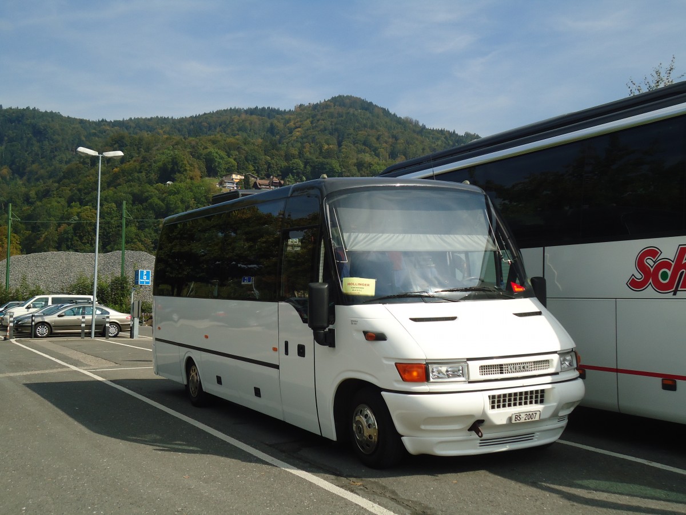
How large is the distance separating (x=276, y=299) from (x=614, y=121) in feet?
14.0

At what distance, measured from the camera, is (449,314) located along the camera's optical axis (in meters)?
6.07

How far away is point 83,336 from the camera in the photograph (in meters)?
29.3

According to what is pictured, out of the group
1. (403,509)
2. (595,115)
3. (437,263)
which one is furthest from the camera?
(595,115)

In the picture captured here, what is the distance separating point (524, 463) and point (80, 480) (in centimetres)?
402

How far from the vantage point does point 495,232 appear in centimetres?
716

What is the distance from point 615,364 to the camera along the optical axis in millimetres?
7387

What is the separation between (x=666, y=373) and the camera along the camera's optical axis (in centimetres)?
679

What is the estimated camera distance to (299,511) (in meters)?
5.11

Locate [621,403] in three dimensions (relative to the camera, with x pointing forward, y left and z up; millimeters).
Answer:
(7281, -2954, -1542)

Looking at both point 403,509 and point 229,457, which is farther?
point 229,457

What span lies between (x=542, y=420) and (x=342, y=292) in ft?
6.84

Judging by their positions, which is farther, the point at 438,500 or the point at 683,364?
the point at 683,364

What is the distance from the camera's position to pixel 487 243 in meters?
6.98

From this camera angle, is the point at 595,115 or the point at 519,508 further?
the point at 595,115

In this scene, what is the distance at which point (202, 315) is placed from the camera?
386 inches

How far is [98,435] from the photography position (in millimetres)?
8055

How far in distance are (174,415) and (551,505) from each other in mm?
5771

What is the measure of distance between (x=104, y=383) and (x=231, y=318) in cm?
563

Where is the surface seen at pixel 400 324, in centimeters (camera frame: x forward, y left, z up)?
(590, -49, -57)

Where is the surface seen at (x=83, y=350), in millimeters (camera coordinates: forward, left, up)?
(22234, 8409, -3006)

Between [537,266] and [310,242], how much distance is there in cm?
312

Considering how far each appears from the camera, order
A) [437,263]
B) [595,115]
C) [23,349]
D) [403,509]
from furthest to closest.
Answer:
[23,349], [595,115], [437,263], [403,509]
